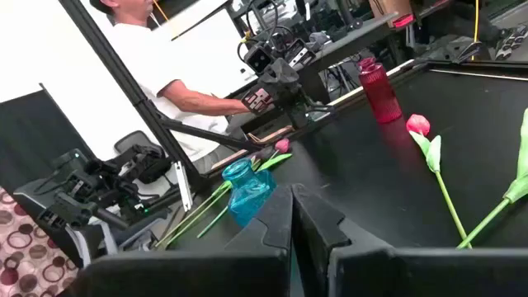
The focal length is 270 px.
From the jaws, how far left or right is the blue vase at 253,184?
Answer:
3 centimeters left
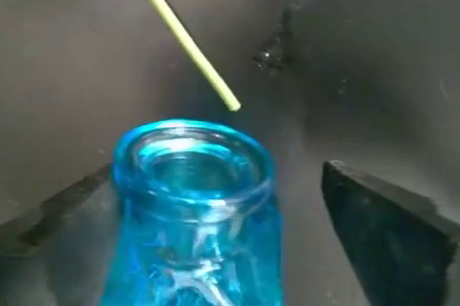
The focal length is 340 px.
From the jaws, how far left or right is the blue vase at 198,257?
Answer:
1 centimeter left
